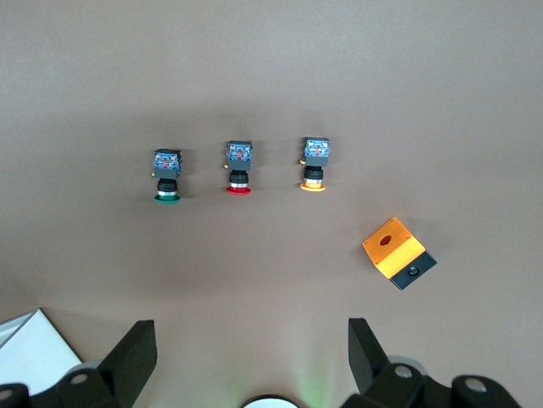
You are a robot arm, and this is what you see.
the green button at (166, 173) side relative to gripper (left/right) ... Left.
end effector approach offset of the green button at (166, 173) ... 12.8 in.
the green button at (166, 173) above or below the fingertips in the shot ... Above.
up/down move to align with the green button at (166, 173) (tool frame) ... Up: 2.7 in.
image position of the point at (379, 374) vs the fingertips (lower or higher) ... Lower.
